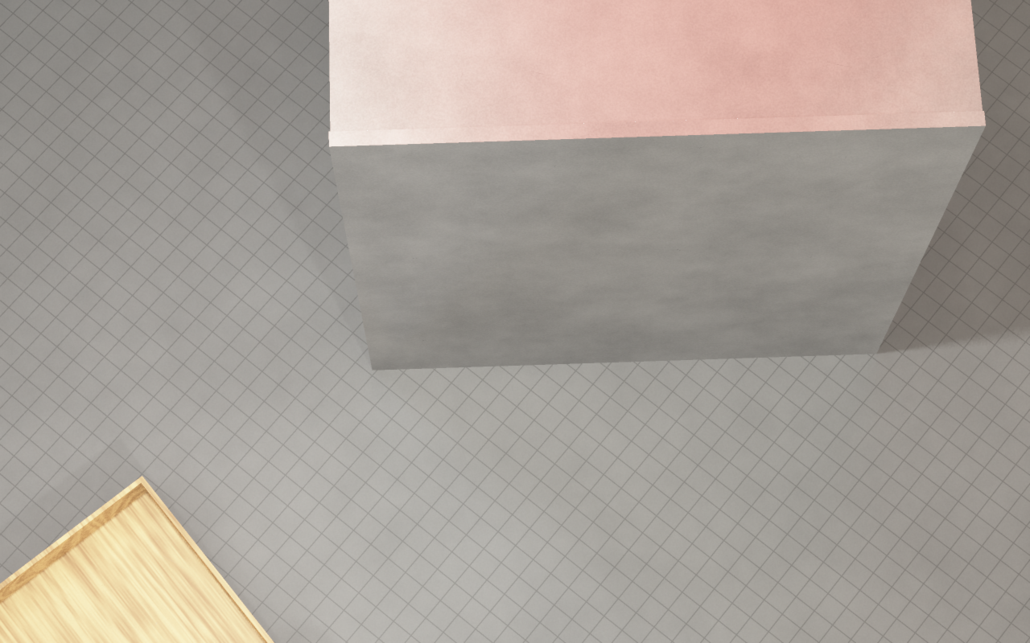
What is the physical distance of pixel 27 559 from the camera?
3.769 feet

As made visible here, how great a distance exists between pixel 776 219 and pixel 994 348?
0.235m

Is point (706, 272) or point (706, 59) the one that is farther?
point (706, 272)

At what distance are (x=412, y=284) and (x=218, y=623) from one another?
0.204 m

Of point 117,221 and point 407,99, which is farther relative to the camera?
point 117,221

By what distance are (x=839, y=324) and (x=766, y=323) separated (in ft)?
0.119

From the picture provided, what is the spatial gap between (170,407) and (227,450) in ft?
0.119

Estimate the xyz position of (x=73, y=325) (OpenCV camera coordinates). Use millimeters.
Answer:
(-223, 2, 1187)

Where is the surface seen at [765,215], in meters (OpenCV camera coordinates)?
(0.106, -0.045, 0.992)

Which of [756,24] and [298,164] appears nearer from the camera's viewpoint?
[756,24]

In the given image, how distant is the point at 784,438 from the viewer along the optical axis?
1.168 meters

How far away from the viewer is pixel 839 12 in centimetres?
92.4

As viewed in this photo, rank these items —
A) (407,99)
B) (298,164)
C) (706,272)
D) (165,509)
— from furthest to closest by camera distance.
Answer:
(298,164), (165,509), (706,272), (407,99)

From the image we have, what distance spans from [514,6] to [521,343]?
0.852 ft

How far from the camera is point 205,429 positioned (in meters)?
1.170

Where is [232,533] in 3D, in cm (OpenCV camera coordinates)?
(-13.8, 10.4, 115.3)

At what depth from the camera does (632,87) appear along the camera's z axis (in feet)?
2.997

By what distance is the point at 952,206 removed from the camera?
120.7 centimetres

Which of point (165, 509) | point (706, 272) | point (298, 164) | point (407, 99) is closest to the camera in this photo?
point (407, 99)

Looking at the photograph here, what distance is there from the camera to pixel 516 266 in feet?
3.416

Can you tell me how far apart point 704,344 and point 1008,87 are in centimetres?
22.4

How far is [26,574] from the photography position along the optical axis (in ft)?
3.710

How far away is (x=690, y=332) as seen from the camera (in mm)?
1139
